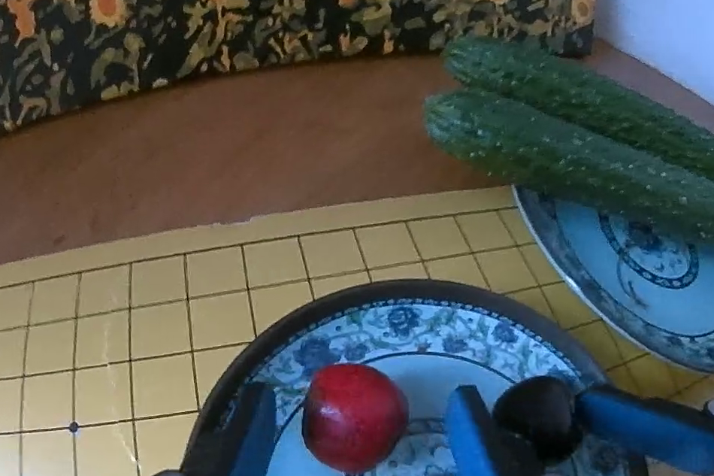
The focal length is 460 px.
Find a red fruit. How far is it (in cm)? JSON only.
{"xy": [355, 416], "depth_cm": 11.5}
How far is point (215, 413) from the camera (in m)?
0.127
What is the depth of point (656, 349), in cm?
15.0
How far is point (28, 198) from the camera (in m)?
0.193
